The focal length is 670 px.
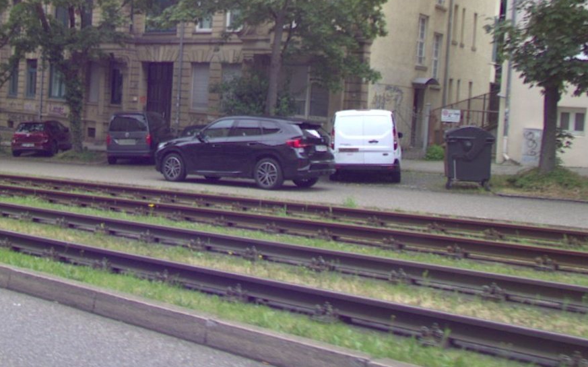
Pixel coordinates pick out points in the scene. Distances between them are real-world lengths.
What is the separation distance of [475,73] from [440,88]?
4858 millimetres

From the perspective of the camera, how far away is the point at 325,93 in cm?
2551

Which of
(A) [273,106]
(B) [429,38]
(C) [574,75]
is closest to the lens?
(C) [574,75]

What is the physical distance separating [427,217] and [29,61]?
97.3 ft

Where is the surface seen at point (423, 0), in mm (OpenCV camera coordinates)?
(5187, -7289, 28504)

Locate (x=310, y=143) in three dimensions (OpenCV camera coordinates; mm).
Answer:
(306, -833, 14480)

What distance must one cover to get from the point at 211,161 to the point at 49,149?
12.7 m

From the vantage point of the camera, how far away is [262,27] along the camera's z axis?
25.4 meters

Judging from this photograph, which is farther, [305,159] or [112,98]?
[112,98]

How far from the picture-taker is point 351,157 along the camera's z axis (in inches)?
589

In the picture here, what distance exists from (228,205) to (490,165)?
25.9ft

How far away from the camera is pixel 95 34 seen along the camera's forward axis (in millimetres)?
25587

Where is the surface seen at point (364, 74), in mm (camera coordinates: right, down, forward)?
(2046, -3180, 20706)

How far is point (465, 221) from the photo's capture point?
9.32 m

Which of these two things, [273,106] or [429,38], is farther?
[429,38]

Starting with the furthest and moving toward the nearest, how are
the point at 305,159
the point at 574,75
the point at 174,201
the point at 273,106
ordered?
the point at 273,106 → the point at 574,75 → the point at 305,159 → the point at 174,201

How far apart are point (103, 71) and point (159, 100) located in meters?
3.18

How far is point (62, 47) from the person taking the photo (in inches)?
901

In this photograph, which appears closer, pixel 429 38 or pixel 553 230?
pixel 553 230

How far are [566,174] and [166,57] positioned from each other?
1784 centimetres

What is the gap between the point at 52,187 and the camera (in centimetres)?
1100

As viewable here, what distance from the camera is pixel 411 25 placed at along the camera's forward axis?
27.8m

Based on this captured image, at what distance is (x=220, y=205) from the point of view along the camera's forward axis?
35.0 feet
